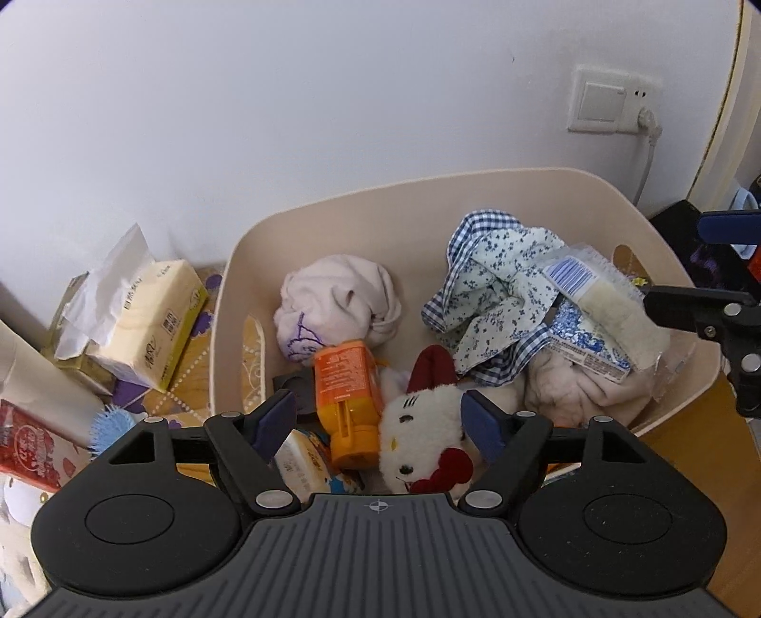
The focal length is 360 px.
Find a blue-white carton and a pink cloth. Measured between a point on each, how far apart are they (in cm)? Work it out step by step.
Blue-white carton: pixel (580, 346), depth ≈ 20.1 cm
Pink cloth: pixel (337, 304), depth ≈ 23.8 cm
Offset across the image ≈ 15.8 cm
Depth offset = 23.8 - 20.1 = 3.7 cm
Distance = √(offset across the image² + depth offset²) = √(15.8² + 3.7²) = 16.2 cm
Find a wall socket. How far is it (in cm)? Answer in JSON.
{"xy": [613, 102], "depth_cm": 29.9}
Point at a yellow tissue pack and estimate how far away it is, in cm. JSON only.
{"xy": [152, 323], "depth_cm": 27.6}
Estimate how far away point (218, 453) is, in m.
0.078
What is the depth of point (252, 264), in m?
0.244
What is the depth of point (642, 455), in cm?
6.6
